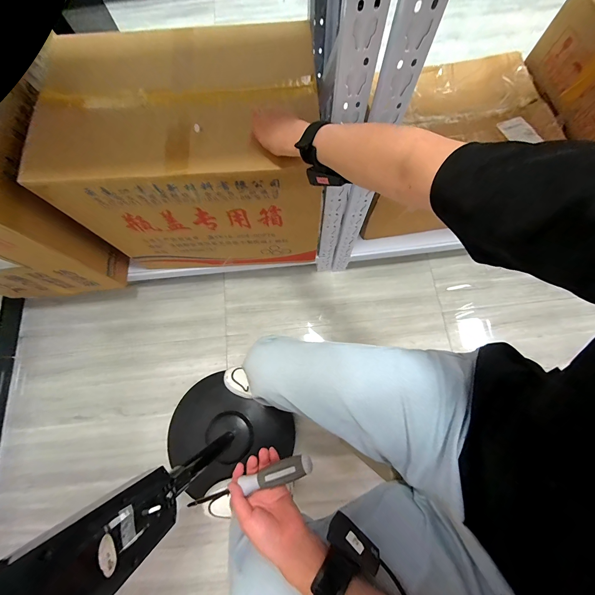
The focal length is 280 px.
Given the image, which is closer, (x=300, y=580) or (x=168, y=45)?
(x=300, y=580)

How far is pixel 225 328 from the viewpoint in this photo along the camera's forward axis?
1051mm

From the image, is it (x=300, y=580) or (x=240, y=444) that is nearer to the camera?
(x=300, y=580)

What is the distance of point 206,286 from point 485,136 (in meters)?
0.996

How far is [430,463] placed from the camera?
16.21 inches

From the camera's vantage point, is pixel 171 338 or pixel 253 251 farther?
pixel 171 338

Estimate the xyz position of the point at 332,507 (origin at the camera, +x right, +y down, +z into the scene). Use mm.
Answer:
(104, 623, 830)

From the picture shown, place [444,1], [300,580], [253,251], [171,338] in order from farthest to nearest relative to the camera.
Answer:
[171,338] → [253,251] → [300,580] → [444,1]

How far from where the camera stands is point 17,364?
1056 mm

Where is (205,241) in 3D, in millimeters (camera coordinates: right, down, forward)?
(-264, -162, 803)

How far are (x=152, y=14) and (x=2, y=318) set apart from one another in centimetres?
205.7

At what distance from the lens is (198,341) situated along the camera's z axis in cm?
104.2

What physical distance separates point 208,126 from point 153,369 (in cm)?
83.3

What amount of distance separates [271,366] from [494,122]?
2.771 feet

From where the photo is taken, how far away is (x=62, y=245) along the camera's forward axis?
70.5 centimetres

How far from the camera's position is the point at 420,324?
103.5cm

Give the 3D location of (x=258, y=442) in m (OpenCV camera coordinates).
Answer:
(-0.126, 0.467, 0.900)

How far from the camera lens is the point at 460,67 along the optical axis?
79.7cm

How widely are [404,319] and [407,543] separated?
754 millimetres

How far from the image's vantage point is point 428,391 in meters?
0.429

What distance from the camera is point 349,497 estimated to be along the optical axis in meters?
0.845

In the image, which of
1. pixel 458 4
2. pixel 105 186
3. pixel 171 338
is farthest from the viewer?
pixel 458 4

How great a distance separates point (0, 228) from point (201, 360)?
633 millimetres
